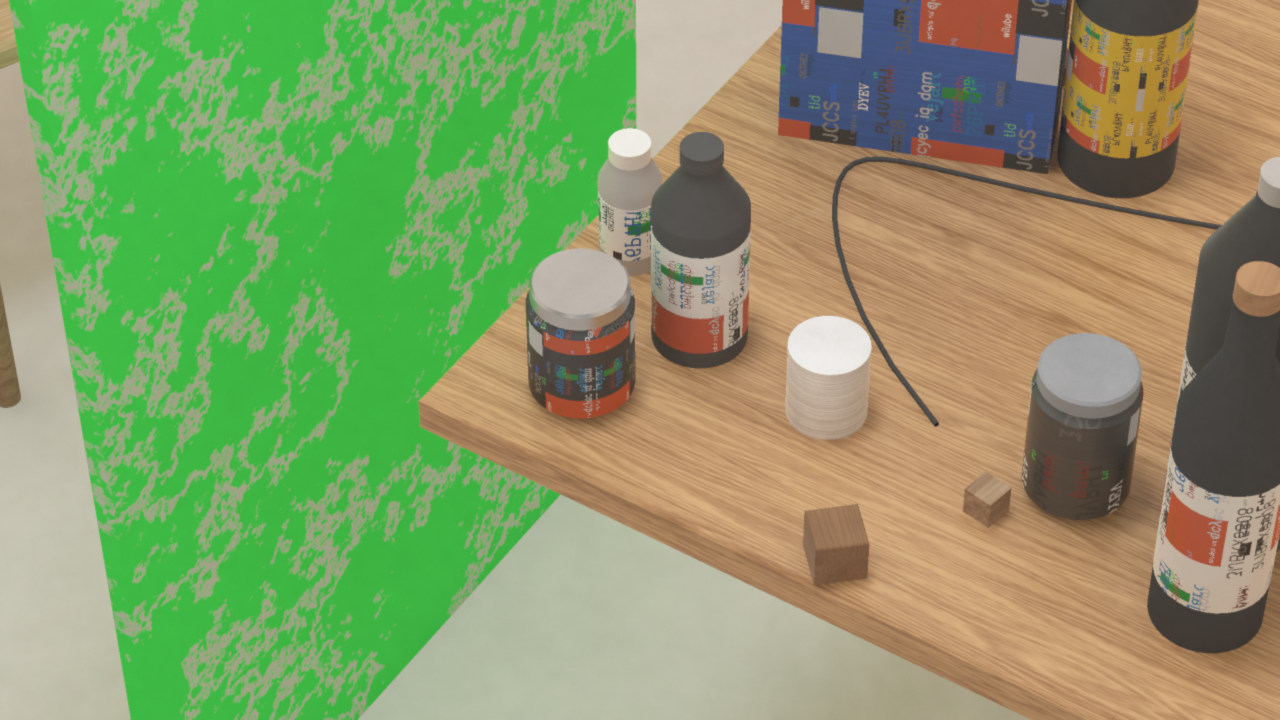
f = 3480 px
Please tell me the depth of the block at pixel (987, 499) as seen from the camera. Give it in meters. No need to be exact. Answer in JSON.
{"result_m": 2.3}
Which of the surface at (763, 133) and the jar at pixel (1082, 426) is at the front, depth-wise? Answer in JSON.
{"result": "jar at pixel (1082, 426)"}
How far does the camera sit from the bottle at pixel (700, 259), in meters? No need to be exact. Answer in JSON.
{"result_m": 2.4}
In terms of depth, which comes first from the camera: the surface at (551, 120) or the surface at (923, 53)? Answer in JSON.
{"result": "surface at (923, 53)"}
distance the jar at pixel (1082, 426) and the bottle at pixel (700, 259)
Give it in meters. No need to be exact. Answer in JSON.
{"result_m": 0.3}
